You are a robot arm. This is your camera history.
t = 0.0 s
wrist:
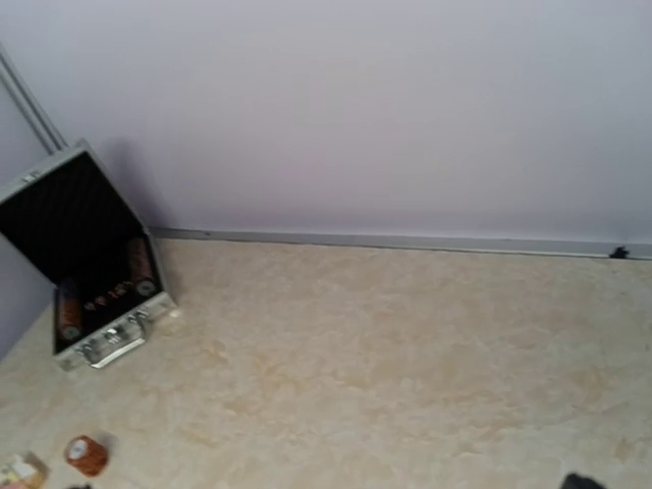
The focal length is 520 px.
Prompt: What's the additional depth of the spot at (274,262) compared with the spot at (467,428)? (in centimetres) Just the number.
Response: 30

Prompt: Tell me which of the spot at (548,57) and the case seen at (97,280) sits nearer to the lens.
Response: spot at (548,57)

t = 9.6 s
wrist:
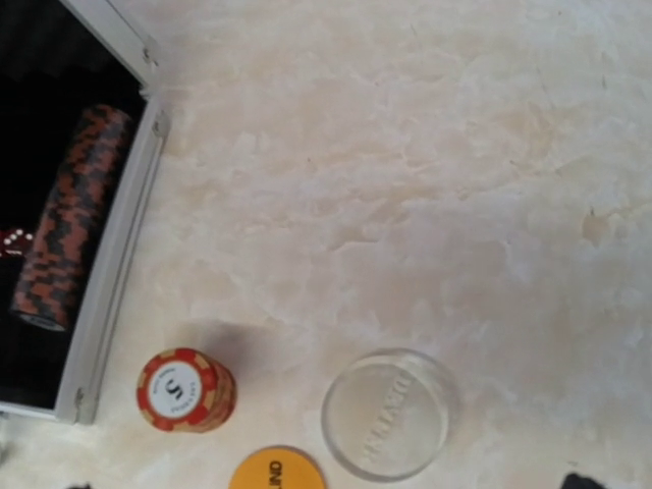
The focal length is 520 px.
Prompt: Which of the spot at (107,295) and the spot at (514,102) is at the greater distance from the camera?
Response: spot at (514,102)

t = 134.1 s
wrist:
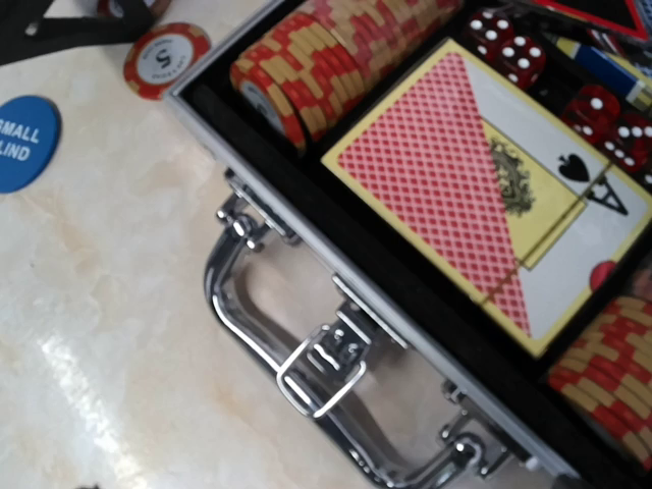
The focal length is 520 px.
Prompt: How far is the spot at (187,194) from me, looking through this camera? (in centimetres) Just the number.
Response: 20

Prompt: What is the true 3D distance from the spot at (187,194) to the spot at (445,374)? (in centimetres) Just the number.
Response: 12

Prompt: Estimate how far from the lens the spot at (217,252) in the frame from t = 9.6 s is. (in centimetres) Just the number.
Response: 30

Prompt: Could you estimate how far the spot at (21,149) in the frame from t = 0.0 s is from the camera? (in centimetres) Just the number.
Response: 89

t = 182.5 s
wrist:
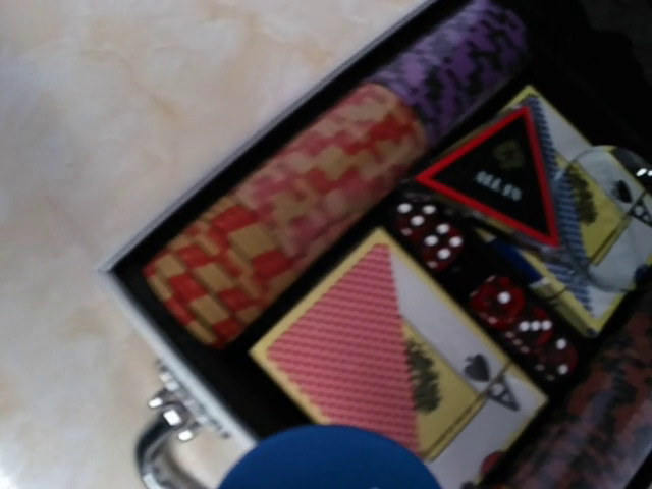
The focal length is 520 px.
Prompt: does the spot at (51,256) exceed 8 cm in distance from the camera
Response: Yes

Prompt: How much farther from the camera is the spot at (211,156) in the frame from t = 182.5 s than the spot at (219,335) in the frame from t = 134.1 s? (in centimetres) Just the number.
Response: 4

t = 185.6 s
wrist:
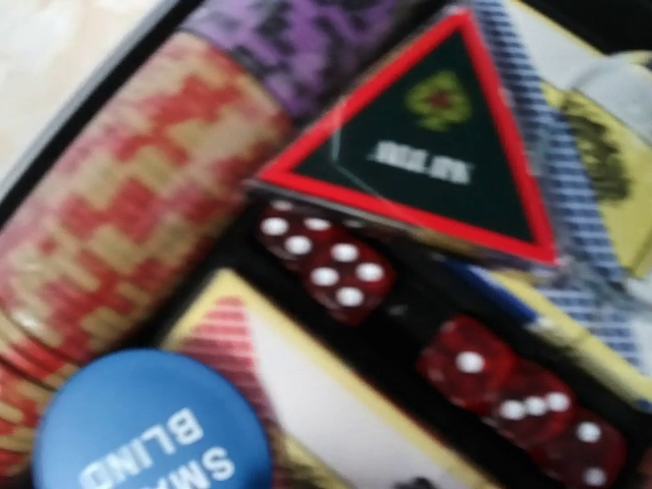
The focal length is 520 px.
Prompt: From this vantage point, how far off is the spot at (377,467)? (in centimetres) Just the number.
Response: 10

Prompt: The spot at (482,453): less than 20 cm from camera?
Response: Yes

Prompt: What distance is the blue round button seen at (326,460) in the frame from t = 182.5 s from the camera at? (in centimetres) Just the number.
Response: 9

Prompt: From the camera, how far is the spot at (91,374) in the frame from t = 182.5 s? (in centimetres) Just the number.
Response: 19

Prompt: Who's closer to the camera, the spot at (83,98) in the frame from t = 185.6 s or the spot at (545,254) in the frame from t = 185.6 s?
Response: spot at (545,254) in the frame from t = 185.6 s

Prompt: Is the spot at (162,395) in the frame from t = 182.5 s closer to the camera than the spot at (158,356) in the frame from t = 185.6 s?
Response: No

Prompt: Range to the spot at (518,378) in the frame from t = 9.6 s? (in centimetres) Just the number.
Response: 25

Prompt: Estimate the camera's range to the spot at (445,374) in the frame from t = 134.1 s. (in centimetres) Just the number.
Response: 14

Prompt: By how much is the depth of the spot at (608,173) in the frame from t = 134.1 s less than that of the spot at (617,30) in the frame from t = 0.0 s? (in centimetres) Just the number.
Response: 27

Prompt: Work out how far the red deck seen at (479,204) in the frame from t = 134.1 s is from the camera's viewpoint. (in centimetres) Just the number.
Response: 15

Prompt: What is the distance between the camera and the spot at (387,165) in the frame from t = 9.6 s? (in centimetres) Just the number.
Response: 31

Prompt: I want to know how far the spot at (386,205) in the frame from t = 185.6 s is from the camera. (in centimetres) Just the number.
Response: 10

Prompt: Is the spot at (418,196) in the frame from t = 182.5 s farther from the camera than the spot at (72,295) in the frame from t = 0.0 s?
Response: No

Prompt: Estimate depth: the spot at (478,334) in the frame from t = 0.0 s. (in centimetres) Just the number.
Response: 54

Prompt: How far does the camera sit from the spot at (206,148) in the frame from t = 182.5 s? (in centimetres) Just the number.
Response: 22

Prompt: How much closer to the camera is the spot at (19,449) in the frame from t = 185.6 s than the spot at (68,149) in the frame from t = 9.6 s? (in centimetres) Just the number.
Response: 20

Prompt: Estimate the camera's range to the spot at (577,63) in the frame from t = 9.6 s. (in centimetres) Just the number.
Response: 33

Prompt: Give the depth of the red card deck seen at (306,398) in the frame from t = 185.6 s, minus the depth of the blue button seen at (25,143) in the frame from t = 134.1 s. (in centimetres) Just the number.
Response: -11

